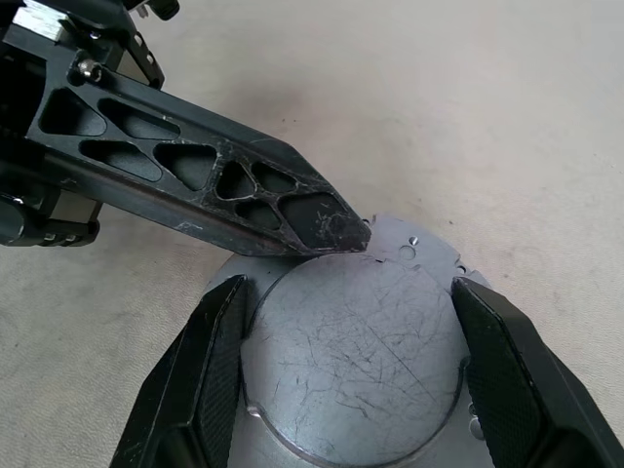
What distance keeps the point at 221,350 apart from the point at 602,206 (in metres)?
0.158

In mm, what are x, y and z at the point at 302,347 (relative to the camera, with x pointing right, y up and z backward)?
(-1, -28, -94)

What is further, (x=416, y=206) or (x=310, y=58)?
(x=310, y=58)

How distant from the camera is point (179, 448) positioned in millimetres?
61

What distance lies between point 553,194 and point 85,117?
0.540 ft

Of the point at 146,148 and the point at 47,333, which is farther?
the point at 47,333

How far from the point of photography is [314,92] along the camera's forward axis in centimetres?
18.6

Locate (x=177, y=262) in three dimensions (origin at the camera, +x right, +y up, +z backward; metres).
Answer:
(-0.044, -0.010, -0.131)

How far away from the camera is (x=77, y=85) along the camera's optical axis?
79mm

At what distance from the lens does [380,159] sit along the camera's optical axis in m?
0.163

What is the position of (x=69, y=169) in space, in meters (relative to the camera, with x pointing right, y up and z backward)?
(-0.050, 0.014, -0.080)

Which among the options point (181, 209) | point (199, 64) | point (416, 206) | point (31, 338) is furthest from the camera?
point (199, 64)

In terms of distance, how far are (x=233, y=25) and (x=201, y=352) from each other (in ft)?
0.648

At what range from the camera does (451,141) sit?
0.170 meters

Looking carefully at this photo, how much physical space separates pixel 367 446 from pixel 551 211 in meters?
0.120

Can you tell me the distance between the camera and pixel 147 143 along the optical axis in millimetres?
81

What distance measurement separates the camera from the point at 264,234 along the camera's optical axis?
92mm

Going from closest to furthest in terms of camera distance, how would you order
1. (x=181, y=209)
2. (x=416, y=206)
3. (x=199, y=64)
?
(x=181, y=209)
(x=416, y=206)
(x=199, y=64)

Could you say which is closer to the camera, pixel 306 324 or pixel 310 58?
pixel 306 324

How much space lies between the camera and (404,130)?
6.82 inches

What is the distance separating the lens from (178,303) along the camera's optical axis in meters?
0.123

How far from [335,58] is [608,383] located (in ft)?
0.588

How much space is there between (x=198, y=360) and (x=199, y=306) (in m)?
0.018
